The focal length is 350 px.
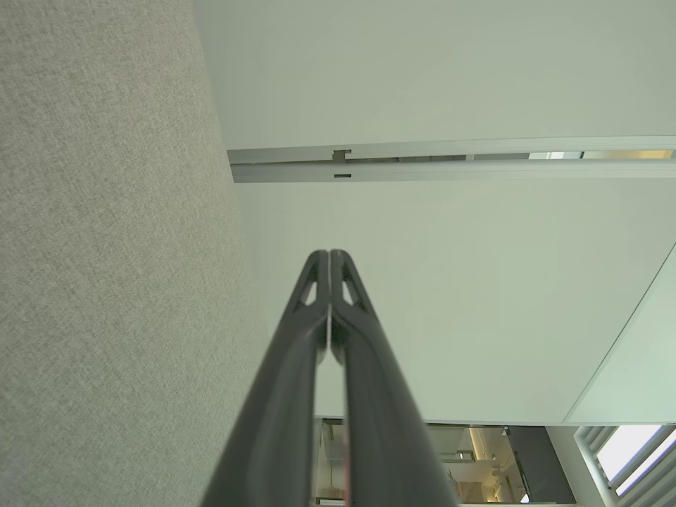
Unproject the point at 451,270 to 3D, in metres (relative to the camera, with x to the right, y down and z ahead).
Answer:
(0.267, 0.038, 0.824)

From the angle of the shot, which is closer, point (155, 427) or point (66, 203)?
point (66, 203)

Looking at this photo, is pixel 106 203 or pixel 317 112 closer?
pixel 106 203

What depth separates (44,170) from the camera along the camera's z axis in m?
0.146

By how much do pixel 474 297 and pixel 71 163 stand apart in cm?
85.8

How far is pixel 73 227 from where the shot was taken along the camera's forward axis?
0.536 feet

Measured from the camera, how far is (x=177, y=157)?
26.0 centimetres

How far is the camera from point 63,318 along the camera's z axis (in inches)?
6.24

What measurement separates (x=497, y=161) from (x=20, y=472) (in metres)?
0.758

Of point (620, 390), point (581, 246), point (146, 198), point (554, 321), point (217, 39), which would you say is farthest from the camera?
point (620, 390)

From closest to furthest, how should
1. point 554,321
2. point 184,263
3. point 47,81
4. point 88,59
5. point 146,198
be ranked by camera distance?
point 47,81
point 88,59
point 146,198
point 184,263
point 554,321

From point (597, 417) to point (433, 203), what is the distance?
3.035 ft

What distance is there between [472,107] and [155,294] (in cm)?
60.8

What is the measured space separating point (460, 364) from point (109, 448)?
96.2cm

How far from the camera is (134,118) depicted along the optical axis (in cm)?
20.9

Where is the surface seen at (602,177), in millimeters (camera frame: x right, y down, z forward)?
(520, -149, 684)

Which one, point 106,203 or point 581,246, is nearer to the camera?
point 106,203

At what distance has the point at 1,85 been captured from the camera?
12.5cm

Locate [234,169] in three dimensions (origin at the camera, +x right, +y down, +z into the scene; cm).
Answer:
(-21.8, -17.9, 70.8)

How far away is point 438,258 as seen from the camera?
31.80 inches

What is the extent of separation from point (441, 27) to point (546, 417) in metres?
1.147

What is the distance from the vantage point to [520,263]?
80.1cm

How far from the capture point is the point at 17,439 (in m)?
0.136
